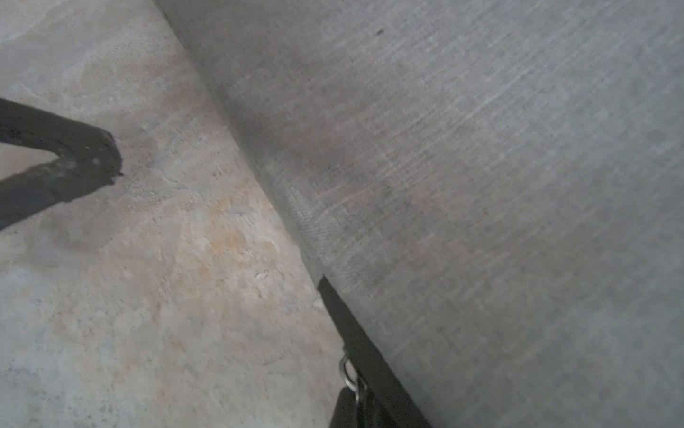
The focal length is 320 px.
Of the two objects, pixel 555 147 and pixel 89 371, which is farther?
pixel 89 371

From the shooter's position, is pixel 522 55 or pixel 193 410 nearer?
pixel 522 55

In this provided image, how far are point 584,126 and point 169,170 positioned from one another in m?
0.151

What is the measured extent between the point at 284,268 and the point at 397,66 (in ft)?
0.244

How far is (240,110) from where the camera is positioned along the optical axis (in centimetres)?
11.5

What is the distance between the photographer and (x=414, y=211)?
3.32 inches

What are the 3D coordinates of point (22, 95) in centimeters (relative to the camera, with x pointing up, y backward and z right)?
(5.6, -17.4, -16.1)

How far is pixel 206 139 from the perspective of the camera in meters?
0.144

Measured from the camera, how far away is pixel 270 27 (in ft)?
0.374

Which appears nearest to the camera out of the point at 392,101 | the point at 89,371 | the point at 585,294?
the point at 585,294

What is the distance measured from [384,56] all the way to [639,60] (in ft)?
0.225

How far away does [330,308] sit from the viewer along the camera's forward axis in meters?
0.097

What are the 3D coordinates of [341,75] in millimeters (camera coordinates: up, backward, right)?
(40, -99, 0)

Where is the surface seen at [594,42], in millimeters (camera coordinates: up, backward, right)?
(44, -81, 69)

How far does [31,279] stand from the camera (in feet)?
0.449

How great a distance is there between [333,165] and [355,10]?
0.049 metres

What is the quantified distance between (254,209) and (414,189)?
6.9cm

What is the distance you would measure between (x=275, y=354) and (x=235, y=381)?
0.015 meters

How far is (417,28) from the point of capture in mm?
95

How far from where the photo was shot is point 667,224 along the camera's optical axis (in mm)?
67

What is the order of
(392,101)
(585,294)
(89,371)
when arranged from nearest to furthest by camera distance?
(585,294)
(392,101)
(89,371)

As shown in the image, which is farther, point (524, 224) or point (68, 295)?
point (68, 295)

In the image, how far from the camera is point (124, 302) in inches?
5.00
